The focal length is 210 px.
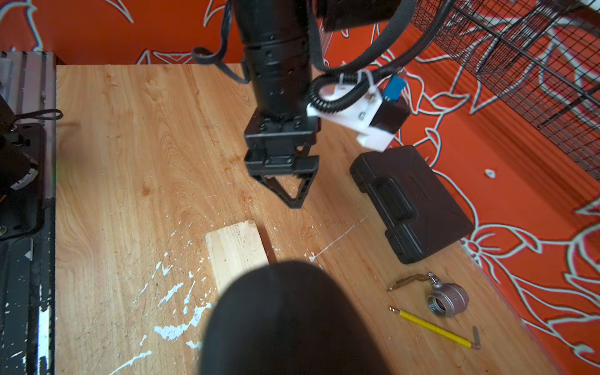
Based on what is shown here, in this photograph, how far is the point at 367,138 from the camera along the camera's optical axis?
0.232m

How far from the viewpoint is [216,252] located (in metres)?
0.312

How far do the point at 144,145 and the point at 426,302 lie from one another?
24.34 inches

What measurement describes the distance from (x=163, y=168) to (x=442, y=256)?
0.614 metres

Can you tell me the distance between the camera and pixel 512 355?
39.6 cm

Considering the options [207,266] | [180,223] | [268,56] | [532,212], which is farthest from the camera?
[532,212]

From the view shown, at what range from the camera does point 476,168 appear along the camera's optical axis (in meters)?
0.473

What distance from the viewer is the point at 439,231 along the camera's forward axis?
417mm

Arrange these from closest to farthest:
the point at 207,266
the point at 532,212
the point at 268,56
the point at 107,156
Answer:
the point at 268,56
the point at 207,266
the point at 107,156
the point at 532,212

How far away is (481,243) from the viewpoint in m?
0.497

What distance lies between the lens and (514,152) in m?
0.414

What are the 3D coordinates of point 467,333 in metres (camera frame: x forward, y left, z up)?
(0.394, -0.326, -0.265)

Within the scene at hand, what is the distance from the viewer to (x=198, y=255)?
0.340 meters

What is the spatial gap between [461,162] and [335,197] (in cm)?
31.1

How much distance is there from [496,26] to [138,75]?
0.761 metres

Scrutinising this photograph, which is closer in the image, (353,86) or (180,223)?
(353,86)

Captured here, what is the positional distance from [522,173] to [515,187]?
2.9 centimetres

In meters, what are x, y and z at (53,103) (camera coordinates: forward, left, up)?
(0.407, 0.467, 0.143)

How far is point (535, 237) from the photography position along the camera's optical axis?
0.416 meters

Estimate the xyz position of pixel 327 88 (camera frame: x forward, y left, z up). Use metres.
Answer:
(0.212, -0.034, 0.088)

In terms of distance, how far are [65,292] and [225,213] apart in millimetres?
223

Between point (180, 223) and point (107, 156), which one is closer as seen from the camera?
point (180, 223)

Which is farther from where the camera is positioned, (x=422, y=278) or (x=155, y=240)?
(x=422, y=278)
